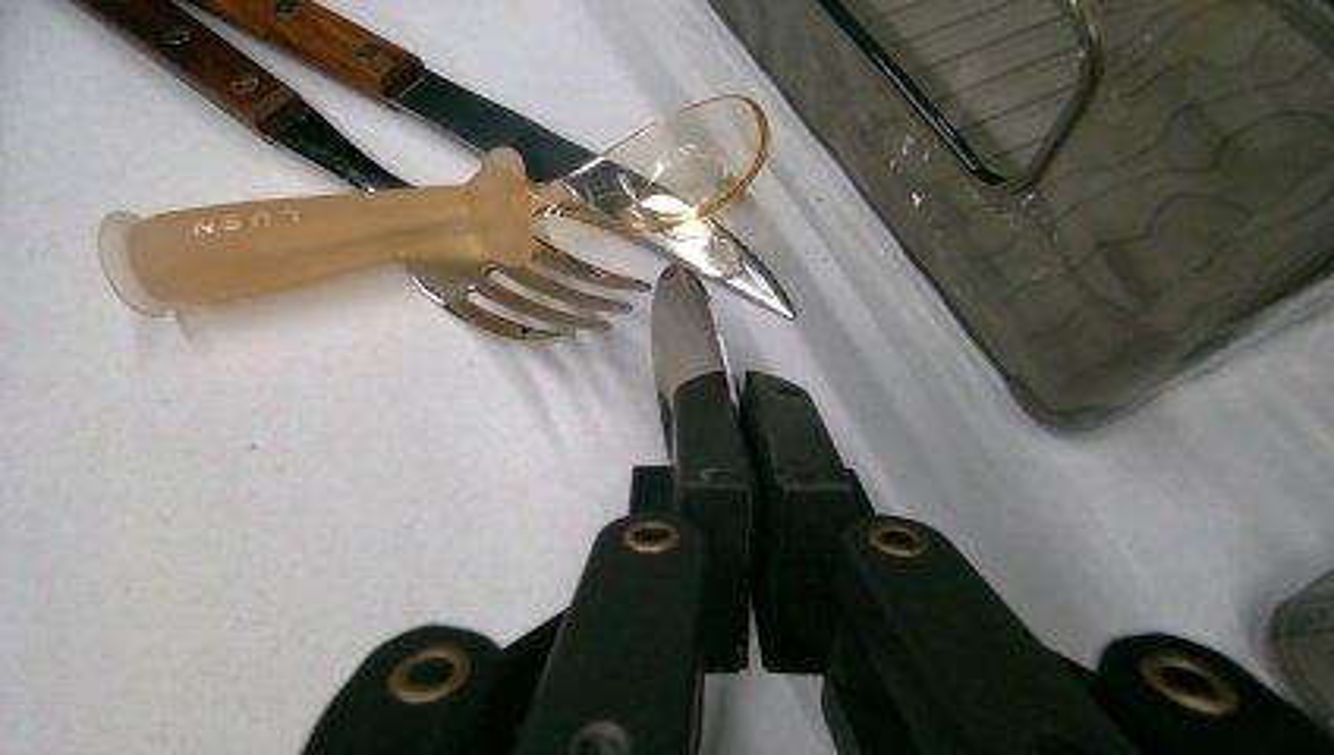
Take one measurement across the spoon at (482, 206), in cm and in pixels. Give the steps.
Real size: about 14.2 cm
Edges: (108, 278), (766, 153)
Size in pixels = sqrt((766 - 108)^2 + (278 - 153)^2) = 670 px
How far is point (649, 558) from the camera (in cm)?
6.6
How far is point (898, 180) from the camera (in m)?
0.134
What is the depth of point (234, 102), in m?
0.156
